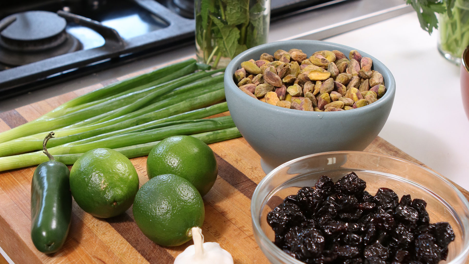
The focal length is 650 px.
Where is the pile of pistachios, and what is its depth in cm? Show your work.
Location: (311, 81)
Edge pixels: (234, 76), (383, 83)
Size in the image = √((383 - 234)² + (83 - 76)²) = 149 px
Actual size ≈ 13.4 cm
Depth = focal length · actual size / size in the image = 650 · 13.4 / 149 = 58.5 cm
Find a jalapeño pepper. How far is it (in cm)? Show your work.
Location: (50, 203)
Edge pixels: (48, 252), (52, 132)
Size in the image = √((52 - 48)² + (252 - 132)²) = 120 px
Actual size ≈ 9.8 cm
Depth = focal length · actual size / size in the image = 650 · 9.8 / 120 = 53.1 cm
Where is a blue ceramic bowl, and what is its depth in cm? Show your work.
Location: (303, 124)
Edge pixels: (229, 110), (386, 117)
Size in the image = √((386 - 229)² + (117 - 110)²) = 157 px
Actual size ≈ 13.2 cm
Depth = focal length · actual size / size in the image = 650 · 13.2 / 157 = 54.6 cm
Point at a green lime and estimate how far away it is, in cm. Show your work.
Location: (168, 210)
Edge pixels: (162, 175), (174, 245)
Size in the image = √((174 - 162)² + (245 - 175)²) = 71 px
Actual size ≈ 5.6 cm
Depth = focal length · actual size / size in the image = 650 · 5.6 / 71 = 51.3 cm
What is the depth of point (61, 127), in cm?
67.1
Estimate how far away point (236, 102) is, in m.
0.56
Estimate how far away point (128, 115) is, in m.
0.67
